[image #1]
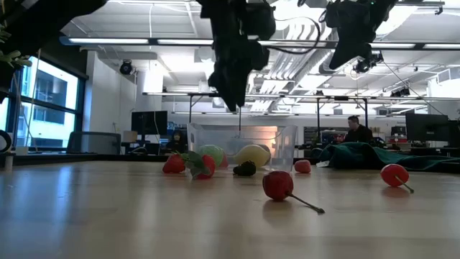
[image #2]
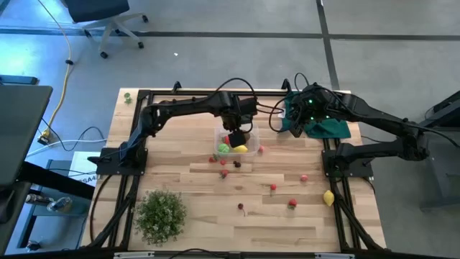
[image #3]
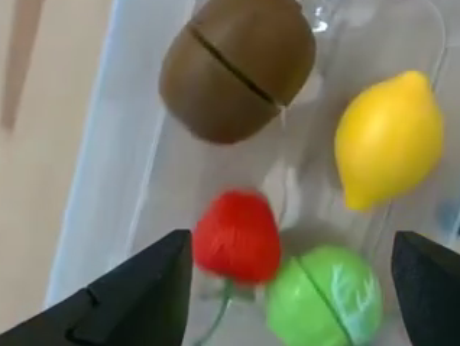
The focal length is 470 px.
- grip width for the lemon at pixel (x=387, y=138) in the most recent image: 45mm
